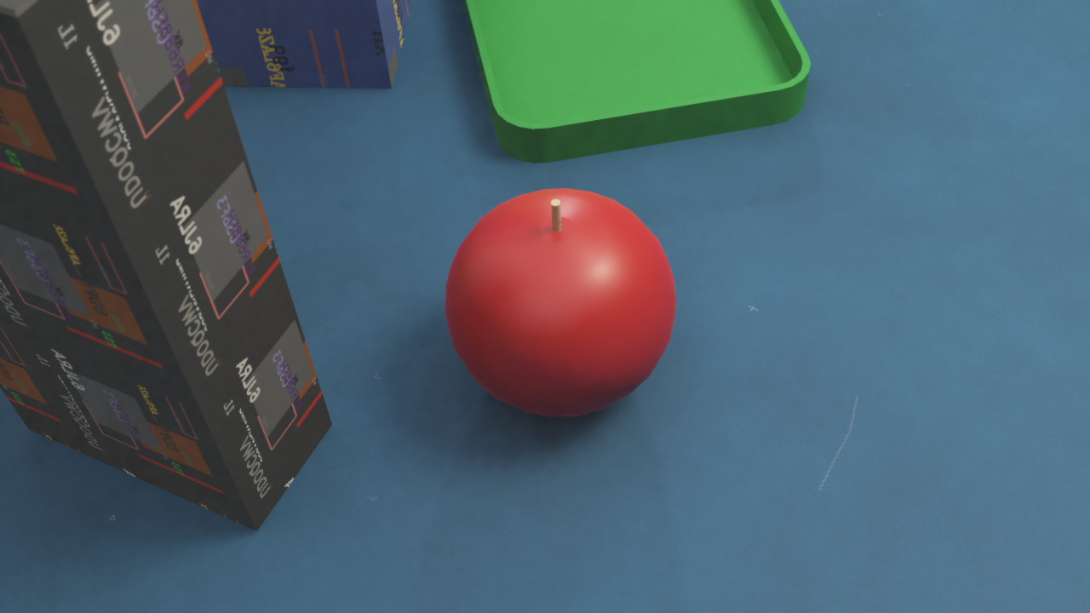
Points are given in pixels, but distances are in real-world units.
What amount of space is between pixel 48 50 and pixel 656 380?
0.675 ft

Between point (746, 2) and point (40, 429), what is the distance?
30.4 centimetres

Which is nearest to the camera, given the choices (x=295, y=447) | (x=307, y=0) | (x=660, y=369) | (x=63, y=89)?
(x=63, y=89)

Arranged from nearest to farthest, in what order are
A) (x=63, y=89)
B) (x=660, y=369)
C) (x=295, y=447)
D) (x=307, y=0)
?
1. (x=63, y=89)
2. (x=295, y=447)
3. (x=660, y=369)
4. (x=307, y=0)

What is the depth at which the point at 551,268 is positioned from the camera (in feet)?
1.008

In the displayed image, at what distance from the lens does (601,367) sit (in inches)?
12.27

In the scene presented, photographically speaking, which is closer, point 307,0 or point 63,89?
point 63,89

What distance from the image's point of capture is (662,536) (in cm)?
32.2

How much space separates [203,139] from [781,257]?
0.669 ft

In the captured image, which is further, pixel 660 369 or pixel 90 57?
pixel 660 369

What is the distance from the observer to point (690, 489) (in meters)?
0.331

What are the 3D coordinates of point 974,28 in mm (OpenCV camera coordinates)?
(168, -109, 457)

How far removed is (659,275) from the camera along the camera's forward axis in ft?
1.050

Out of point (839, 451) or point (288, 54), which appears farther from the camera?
point (288, 54)

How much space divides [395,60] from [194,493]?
19.7 cm

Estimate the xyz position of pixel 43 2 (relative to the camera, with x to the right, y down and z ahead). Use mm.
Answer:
(-85, -51, 198)

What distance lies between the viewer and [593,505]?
0.329m

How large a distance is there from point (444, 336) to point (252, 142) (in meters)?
0.120

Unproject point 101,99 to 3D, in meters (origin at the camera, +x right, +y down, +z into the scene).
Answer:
(-0.082, -0.039, 0.218)

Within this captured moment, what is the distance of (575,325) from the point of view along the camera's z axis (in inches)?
12.03

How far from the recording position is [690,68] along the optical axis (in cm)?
44.4

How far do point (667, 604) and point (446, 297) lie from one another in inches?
4.06

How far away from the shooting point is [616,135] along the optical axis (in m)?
0.415
